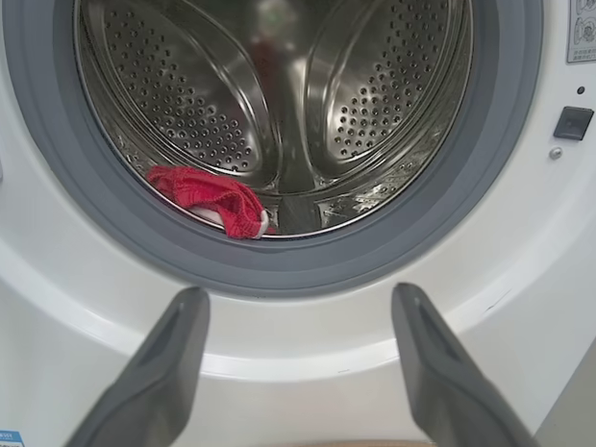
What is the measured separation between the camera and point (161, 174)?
1.414 feet

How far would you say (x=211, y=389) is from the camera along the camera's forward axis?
411 millimetres

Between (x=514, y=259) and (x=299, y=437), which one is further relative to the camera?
(x=299, y=437)

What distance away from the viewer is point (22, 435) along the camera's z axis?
1.422 feet

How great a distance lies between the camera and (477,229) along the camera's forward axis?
36.0 cm

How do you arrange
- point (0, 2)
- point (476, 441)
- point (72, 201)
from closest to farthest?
point (476, 441) < point (0, 2) < point (72, 201)

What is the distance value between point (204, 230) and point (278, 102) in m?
0.264

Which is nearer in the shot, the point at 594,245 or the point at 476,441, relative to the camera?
the point at 476,441

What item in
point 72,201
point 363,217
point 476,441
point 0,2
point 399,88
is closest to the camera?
point 476,441

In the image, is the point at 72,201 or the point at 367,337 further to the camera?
the point at 367,337

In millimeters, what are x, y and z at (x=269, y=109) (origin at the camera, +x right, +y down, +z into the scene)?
(-37, -149, 611)

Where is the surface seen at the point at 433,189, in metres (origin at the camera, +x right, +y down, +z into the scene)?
(0.104, -0.026, 0.360)

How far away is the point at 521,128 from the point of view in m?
0.317

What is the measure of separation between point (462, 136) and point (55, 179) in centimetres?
29.0

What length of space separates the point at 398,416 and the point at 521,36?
0.344 meters

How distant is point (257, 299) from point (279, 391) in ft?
0.307

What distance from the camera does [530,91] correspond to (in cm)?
30.4

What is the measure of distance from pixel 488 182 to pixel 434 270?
8.5cm

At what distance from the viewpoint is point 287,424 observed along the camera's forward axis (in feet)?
1.454

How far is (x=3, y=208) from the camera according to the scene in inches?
12.92

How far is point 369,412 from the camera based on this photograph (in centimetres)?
44.1

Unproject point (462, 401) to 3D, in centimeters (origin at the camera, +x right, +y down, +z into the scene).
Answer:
(2.6, 2.8, 7.2)

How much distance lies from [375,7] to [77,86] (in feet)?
1.215
